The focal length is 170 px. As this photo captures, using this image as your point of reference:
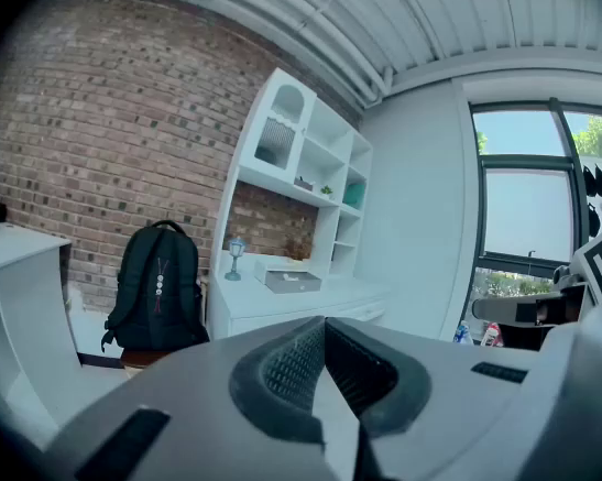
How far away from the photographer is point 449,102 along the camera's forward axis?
84.6 cm

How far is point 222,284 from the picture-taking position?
0.625m

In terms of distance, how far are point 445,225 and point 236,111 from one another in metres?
1.600

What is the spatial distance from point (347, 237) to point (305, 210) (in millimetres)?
416

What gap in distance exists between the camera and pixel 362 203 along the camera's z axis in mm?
1272

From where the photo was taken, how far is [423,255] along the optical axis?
96.5 cm

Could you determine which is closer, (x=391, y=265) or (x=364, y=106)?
(x=391, y=265)

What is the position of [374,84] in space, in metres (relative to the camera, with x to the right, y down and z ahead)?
(0.691, -1.580, 1.175)

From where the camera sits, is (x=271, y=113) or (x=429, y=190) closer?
(x=271, y=113)

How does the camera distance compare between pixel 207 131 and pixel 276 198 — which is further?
pixel 276 198

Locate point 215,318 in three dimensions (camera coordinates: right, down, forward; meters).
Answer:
(-0.360, 0.321, 0.629)

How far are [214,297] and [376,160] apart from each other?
1.619m

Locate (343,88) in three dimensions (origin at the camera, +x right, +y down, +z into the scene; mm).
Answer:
(405, -1609, 1332)

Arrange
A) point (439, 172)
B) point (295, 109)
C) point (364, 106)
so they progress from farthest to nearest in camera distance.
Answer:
point (364, 106) > point (439, 172) > point (295, 109)

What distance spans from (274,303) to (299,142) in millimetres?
821

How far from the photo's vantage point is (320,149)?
38.70 inches

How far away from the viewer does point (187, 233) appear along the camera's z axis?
0.884 meters

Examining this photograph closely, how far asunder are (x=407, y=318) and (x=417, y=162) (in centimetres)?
121.8

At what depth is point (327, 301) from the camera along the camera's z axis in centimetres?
66.0

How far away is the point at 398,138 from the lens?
1.209 metres

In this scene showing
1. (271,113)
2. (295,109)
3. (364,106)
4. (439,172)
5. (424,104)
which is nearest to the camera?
(271,113)

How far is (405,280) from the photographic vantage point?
3.368ft

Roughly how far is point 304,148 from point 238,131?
1.471 feet
